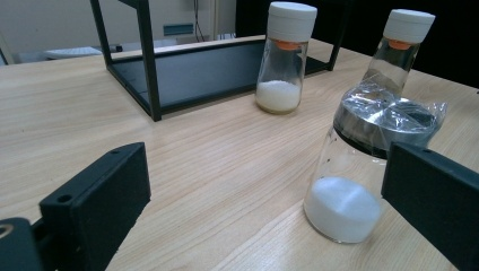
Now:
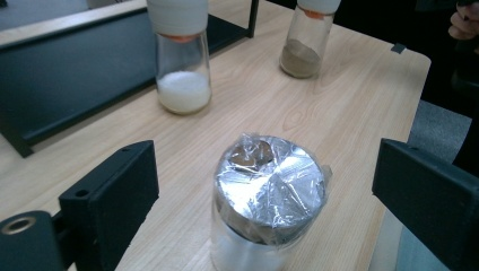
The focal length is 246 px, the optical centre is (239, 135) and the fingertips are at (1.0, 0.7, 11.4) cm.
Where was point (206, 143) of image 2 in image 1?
[294, 135]
